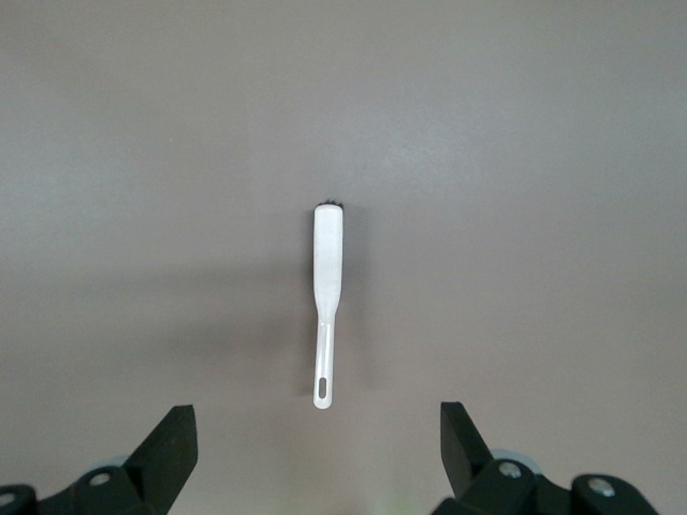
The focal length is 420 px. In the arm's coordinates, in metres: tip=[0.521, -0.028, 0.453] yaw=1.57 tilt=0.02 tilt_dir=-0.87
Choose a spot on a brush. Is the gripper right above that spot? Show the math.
Brush: pixel (329, 280)
Spot straight below the gripper: (339, 263)
Offset right in the picture ≈ -0.015 m
Offset up in the picture ≈ -0.024 m
Picture right, in the arm's axes = (cos(yaw), sin(yaw)) = (cos(1.57), sin(1.57)) = (0.001, 1.000)
Picture up, in the arm's axes = (-sin(yaw), cos(yaw)) = (-1.000, 0.001)
Move = offset right × picture right + offset up × picture up = -0.015 × (0.001, 1.000) + (-0.024) × (-1.000, 0.001) = (0.024, -0.015) m
New position = tip + move = (0.521, -0.028) + (0.024, -0.015) = (0.545, -0.043) m
Length of the move = √(0.024² + (-0.015)²) = 0.028 m
Lined up (within 0.02 m)? 0.028 ≥ 0.02, so no
